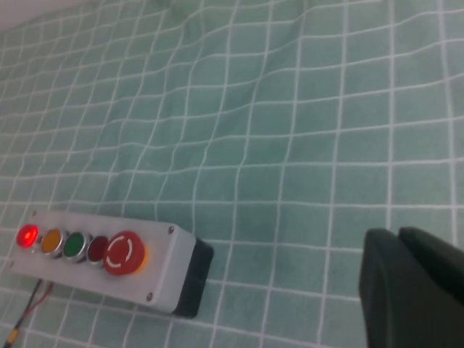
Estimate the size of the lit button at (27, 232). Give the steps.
True size ≈ 2.4 cm
Opposite edges: (23, 247), (31, 224)
Size in pixels = √((31 - 23)² + (247 - 224)²) = 24 px
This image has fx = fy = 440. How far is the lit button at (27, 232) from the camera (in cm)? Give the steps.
Distance = focal length × true size / size in pixels = 440 × 2.4 / 24 = 44.0 cm
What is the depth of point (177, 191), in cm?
48.0
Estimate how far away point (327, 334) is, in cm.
34.5
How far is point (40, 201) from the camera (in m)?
0.60
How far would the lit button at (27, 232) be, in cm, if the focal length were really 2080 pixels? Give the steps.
Distance = focal length × true size / size in pixels = 2080 × 2.4 / 24 = 208.0 cm
